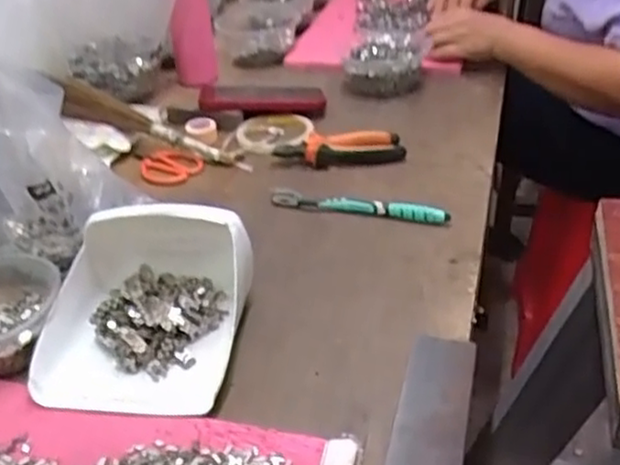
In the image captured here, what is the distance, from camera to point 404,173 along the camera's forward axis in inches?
31.86

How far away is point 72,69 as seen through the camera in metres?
0.945

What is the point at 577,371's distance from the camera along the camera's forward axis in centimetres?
89.6

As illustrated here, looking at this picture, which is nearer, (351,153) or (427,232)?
(427,232)

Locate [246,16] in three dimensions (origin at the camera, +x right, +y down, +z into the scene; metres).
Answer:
(-0.112, -0.381, 1.247)

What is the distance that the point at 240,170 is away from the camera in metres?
0.842

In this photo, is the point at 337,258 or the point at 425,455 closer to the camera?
the point at 425,455

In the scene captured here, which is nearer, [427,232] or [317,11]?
[427,232]

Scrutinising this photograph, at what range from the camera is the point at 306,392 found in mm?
535

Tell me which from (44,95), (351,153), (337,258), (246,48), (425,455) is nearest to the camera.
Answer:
(425,455)

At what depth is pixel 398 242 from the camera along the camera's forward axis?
69.8 centimetres

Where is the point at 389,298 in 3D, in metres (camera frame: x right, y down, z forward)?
(0.070, 0.058, 0.622)

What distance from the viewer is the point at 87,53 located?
934 millimetres

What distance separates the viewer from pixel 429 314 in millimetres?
607

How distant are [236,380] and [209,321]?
62 mm

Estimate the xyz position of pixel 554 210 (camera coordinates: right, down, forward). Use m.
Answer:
(0.489, -0.043, 1.437)

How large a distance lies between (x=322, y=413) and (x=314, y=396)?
1.8cm

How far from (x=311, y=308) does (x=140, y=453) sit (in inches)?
7.97

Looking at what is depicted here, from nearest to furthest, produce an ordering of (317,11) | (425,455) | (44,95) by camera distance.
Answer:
(425,455), (44,95), (317,11)

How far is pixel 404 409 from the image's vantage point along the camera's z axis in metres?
0.501

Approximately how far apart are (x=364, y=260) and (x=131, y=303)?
219 mm

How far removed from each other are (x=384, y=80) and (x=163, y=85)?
0.344 metres

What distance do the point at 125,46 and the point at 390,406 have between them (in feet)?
2.236
